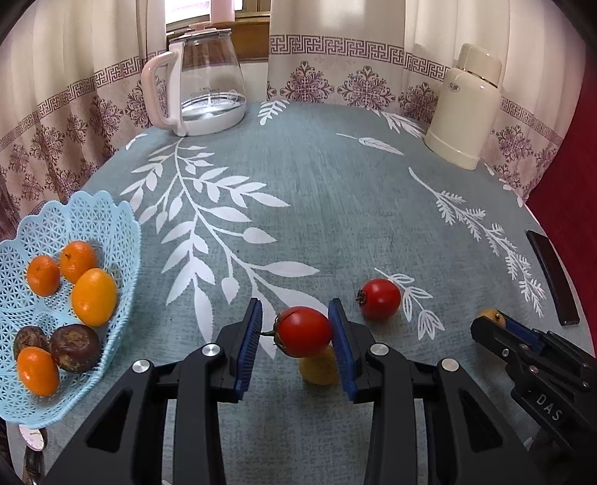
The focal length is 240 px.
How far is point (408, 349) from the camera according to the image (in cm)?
14.5

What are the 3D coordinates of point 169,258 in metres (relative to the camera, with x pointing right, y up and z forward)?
(-0.110, -0.014, 0.183)

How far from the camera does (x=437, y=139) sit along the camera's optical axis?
36.8 centimetres

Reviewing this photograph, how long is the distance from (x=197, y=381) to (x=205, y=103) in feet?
1.466

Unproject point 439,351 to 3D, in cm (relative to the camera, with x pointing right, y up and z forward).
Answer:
(10.7, -8.2, 14.3)

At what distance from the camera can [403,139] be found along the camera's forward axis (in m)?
0.392

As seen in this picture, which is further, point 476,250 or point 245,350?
point 476,250

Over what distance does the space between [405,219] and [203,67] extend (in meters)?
0.386

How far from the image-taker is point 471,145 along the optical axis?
1.082 feet

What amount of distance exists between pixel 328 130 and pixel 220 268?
0.998 feet

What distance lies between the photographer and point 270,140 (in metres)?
0.332

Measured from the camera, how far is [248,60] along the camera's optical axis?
1.513 ft

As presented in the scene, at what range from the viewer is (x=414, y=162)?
0.324 metres

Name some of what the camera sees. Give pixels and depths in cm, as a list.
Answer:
- basket (114,221): 16.4 cm
- small brown fruit (319,368): 11.8 cm
- table (334,194): 25.3 cm
- tomato (303,331): 10.3 cm

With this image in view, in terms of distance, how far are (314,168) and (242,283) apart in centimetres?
17.5

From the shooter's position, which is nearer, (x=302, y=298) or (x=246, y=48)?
(x=302, y=298)

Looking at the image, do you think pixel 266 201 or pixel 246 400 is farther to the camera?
pixel 266 201

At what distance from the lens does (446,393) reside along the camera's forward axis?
0.171 feet
